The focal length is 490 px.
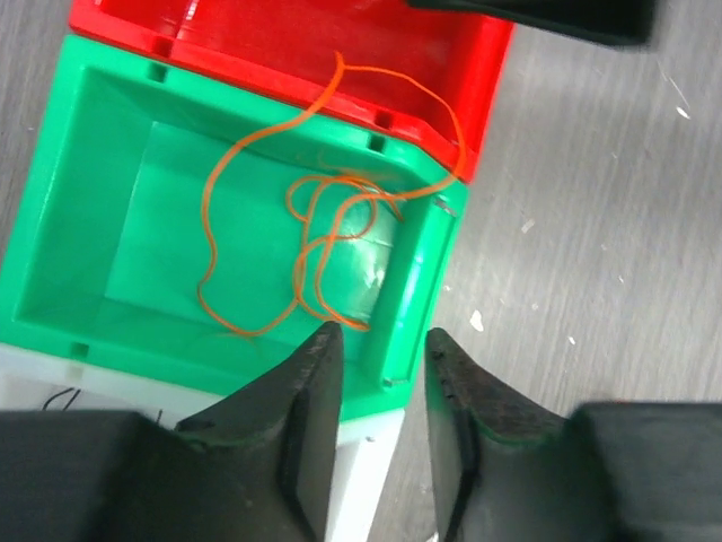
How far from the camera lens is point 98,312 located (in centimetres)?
23.4

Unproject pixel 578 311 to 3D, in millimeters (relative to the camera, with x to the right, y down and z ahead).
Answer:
(135, 25, 294)

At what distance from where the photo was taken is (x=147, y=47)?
19.0 cm

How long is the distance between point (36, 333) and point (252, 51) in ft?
0.57

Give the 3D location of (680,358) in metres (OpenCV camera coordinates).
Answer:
(0.208, 0.057, 0.302)

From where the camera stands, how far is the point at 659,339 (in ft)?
0.98

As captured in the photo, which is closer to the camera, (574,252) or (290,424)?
(290,424)

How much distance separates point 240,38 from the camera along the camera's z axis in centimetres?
26.5

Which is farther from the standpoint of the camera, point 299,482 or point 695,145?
point 695,145

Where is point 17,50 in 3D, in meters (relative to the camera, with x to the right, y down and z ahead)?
(-0.175, -0.113, 0.258)

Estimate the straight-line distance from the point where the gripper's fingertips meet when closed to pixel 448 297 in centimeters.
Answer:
14.4

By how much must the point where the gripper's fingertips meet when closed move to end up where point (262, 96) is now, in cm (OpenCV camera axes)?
(-4.5, -8.8, 4.8)

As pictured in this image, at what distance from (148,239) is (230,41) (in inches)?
4.52

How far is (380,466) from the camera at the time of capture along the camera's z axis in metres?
0.25

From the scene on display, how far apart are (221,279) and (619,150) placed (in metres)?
0.25

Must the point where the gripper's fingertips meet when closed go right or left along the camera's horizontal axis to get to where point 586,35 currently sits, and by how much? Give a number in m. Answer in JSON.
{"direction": "right", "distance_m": 0.054}

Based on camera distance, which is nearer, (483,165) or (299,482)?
(299,482)

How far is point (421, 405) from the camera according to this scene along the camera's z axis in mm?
289

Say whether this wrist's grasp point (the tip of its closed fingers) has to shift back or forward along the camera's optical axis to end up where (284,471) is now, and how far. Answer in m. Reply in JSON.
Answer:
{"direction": "back", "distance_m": 0.085}

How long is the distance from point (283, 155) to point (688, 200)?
25.2 centimetres

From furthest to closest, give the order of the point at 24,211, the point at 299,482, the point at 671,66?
the point at 671,66
the point at 24,211
the point at 299,482

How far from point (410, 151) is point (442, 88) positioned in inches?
3.43

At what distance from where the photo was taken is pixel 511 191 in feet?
0.94

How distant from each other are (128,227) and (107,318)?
59 mm

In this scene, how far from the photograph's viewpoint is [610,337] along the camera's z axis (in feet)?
0.97

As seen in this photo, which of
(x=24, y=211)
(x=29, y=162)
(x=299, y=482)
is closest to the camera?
(x=299, y=482)

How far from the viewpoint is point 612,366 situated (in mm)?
298
